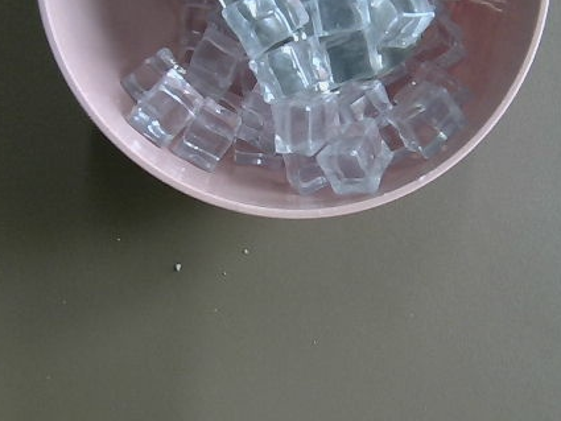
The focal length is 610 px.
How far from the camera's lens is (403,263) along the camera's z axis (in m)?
0.33

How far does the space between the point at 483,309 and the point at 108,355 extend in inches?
8.02

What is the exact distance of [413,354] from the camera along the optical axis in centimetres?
33.0

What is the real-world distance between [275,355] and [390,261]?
80 mm

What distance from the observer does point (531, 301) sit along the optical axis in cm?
32.9

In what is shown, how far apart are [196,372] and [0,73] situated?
0.628 feet

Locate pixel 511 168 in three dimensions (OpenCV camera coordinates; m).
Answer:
(0.126, -0.023, 0.329)

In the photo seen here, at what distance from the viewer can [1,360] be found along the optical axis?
33.0 centimetres

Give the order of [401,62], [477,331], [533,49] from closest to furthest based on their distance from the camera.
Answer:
1. [533,49]
2. [401,62]
3. [477,331]

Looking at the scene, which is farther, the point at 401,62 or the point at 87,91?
the point at 401,62

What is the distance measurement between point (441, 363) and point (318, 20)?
0.20 m

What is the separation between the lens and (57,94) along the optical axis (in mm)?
331

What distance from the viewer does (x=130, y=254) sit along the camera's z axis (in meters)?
0.33

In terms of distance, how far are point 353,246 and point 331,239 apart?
0.01 meters

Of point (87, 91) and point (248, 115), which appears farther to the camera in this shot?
point (248, 115)

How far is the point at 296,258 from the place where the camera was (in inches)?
12.99

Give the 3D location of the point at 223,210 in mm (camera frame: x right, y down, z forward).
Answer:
(-30, 0, 330)

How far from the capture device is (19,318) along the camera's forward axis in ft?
1.08

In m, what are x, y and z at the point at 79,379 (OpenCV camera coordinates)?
(-0.107, 0.090, 0.330)

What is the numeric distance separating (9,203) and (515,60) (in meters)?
0.26

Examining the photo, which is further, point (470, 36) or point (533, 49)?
point (470, 36)

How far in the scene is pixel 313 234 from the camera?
33.0 centimetres

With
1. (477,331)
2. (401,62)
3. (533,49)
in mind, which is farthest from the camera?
(477,331)
